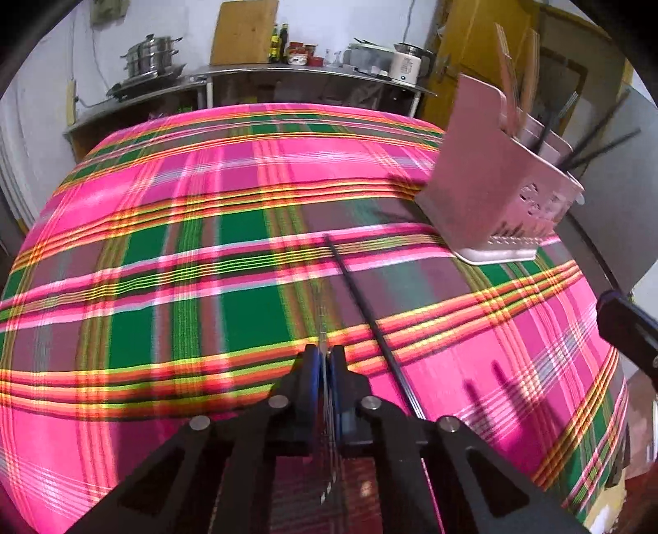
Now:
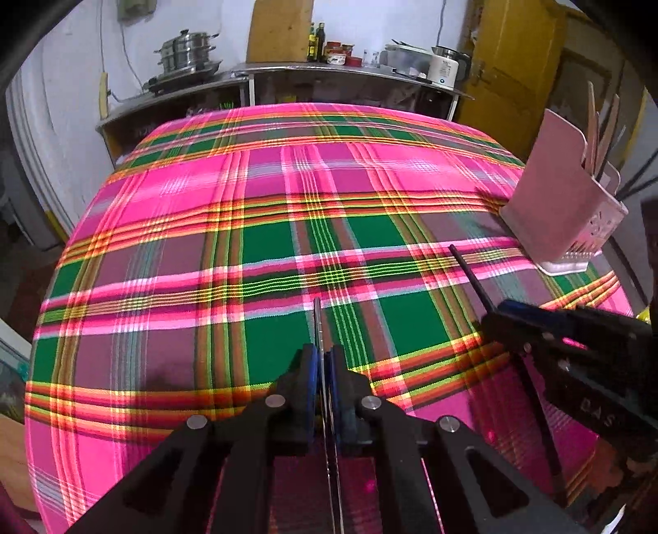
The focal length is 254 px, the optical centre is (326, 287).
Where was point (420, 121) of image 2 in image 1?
[357, 114]
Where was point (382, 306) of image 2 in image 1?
[221, 301]
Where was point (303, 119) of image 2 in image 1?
[227, 121]
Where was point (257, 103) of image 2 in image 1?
[215, 105]
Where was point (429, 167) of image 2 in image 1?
[336, 157]
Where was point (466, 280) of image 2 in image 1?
[334, 272]
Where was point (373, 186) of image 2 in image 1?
[260, 181]
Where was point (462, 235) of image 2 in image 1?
[347, 223]
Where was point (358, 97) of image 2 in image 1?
[320, 97]
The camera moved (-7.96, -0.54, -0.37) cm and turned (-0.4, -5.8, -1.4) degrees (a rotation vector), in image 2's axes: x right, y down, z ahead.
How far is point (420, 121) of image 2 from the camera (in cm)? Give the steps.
Match in image 1: (357, 114)
Lens distortion: too large to triangulate
Depth by eye ≈ 40.5 cm
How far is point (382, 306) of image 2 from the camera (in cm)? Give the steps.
Match in image 1: (221, 301)
Lens distortion: small
Without the rotation = (221, 301) rotated by (0.4, 5.8, 1.4) degrees = (250, 297)
Disparity in x = 250 − 382 = -132 px
Pixels from centre = 250 − 326 = -76 px
Depth = (focal length × move right − pixels from centre × move ahead) ÷ disparity = (254 × (-7.96) − (-76) × (-0.37)) ÷ (-132) = (-2021.84 − 28.12) ÷ (-132) = -2049.96 ÷ (-132) = 15.5 cm
